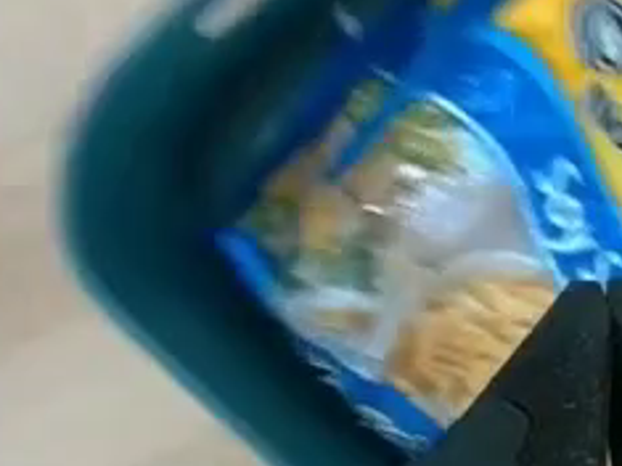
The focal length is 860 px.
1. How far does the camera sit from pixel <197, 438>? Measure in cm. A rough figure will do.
approximately 26 centimetres
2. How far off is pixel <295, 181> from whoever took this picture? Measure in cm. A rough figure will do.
approximately 21 centimetres
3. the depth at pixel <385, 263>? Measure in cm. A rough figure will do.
approximately 20 centimetres
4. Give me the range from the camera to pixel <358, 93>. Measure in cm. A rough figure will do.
approximately 21 centimetres
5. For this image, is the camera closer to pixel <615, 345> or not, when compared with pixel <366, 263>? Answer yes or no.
yes
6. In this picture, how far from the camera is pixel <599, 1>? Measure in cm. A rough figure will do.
approximately 19 centimetres
